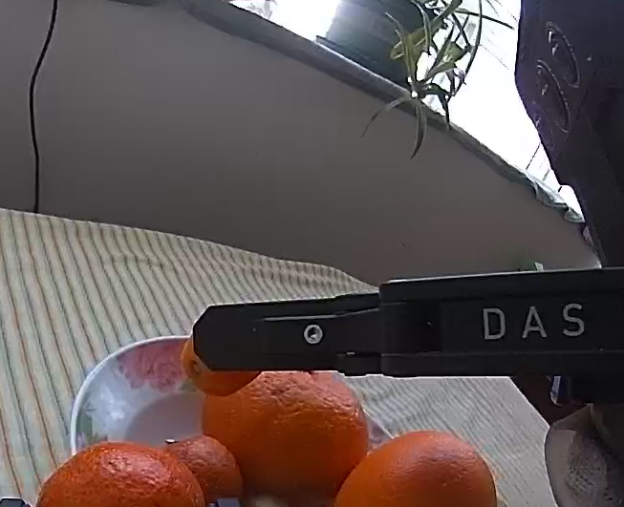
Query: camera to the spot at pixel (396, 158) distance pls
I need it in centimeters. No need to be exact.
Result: Its depth is about 72 cm.
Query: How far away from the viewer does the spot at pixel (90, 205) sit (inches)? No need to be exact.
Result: It's about 21 in away.
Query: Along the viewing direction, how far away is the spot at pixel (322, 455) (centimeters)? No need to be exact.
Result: About 21 cm from the camera.
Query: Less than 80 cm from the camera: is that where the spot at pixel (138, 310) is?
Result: yes
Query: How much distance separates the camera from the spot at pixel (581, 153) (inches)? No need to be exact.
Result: The spot at pixel (581, 153) sits about 6 in away.
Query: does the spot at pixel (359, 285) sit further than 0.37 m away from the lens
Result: yes
